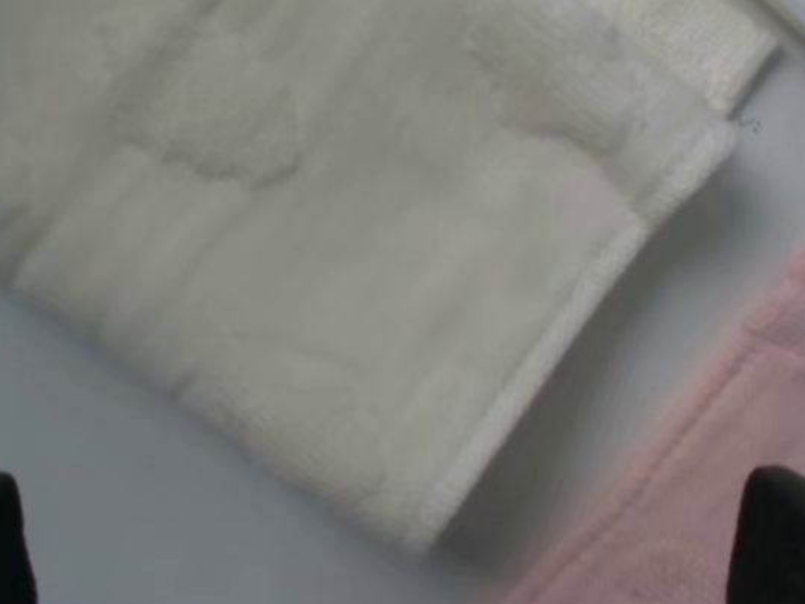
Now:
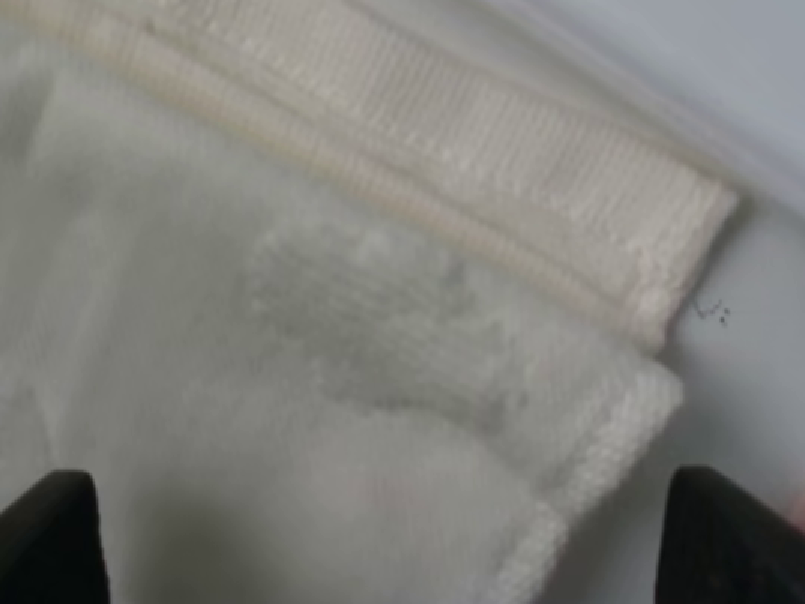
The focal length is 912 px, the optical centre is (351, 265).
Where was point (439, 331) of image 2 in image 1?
[594, 72]
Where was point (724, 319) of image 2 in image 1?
[756, 129]
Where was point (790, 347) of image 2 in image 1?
[797, 152]
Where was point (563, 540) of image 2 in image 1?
[648, 235]
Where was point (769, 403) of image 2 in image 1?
[779, 190]
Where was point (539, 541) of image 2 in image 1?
[632, 235]
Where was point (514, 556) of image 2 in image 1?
[613, 244]
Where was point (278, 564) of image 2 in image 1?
[444, 238]
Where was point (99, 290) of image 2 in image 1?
[363, 16]
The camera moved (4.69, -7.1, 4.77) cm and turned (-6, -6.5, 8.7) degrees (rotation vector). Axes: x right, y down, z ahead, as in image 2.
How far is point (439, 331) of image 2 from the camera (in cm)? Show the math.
In image 1: (594, 72)
Lens distortion: small
Without the rotation = (594, 72) rotated by (6, 6.5, -8.7) degrees = (676, -85)
Parallax in y = -85 − 331 = -416 px
Pixels from centre = -85 − 265 = -350 px
Depth = (focal length × move down − pixels from centre × move ahead) / parallax = (912 × (-7.1) − (-350) × 4.77) / (-416) = (-6475.2 − (-1669.5)) / (-416) = -4805.7 / (-416) = 11.6 cm
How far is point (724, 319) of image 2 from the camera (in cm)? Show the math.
In image 1: (756, 129)
Lens distortion: small
Without the rotation = (756, 129) rotated by (6, 6.5, -8.7) degrees = (864, -55)
Parallax in y = -55 − 319 = -374 px
Pixels from centre = -55 − 265 = -320 px
Depth = (focal length × move down − pixels from centre × move ahead) / parallax = (912 × (-7.1) − (-320) × 4.77) / (-374) = (-6475.2 − (-1526.4)) / (-374) = -4948.8 / (-374) = 13.2 cm
